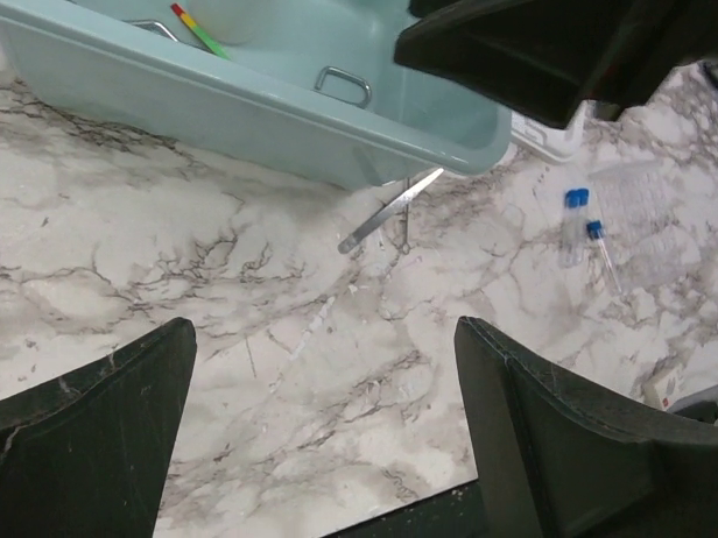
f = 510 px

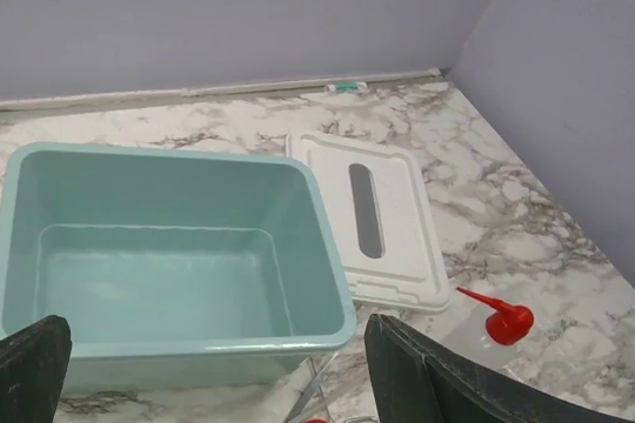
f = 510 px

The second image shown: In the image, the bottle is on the right.
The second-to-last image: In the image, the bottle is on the left.
